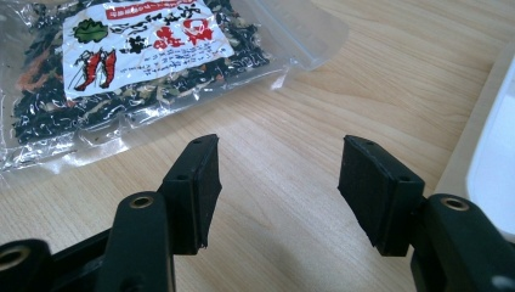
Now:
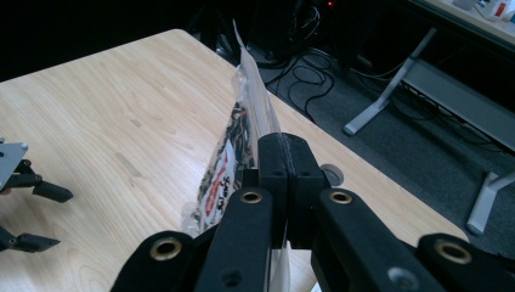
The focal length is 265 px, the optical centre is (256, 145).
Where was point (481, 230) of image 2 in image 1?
out of view
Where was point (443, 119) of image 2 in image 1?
out of view
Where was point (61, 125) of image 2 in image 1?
out of view
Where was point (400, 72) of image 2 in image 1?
out of view
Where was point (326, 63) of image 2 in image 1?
out of view
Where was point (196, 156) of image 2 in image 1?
out of view
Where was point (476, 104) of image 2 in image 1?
out of view
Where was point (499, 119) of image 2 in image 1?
out of view
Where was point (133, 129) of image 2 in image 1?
out of view
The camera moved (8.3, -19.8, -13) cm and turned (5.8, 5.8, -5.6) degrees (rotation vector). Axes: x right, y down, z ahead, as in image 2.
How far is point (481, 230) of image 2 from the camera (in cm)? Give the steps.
Same point in image 1: out of view, so can't triangulate
Estimated depth ≈ 115.5 cm
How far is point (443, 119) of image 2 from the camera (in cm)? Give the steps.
Same point in image 1: out of view, so can't triangulate
Estimated depth ≈ 166.8 cm
